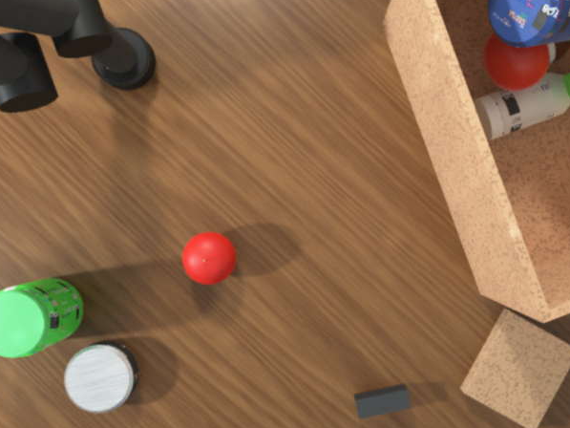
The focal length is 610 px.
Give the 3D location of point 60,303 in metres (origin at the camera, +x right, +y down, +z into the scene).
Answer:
(-0.265, 0.106, 0.751)

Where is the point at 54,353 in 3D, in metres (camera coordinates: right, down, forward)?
(-0.297, 0.181, 0.821)

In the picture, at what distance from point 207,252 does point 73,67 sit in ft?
1.01

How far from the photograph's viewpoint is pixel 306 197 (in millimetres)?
807

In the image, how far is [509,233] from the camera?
0.58 m

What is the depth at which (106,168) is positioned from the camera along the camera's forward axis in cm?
81.9

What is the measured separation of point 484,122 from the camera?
762 mm

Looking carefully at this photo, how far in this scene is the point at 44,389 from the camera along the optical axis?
2.694ft

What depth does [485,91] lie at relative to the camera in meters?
0.79

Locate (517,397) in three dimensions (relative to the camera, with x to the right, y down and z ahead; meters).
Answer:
(0.299, 0.236, 0.769)

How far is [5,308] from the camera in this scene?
27.97 inches

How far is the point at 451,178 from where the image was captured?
2.395ft

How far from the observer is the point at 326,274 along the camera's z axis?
31.73 inches

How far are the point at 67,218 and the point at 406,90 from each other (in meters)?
0.47

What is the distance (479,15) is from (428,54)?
21.3 cm

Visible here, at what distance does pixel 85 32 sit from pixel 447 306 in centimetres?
53.9
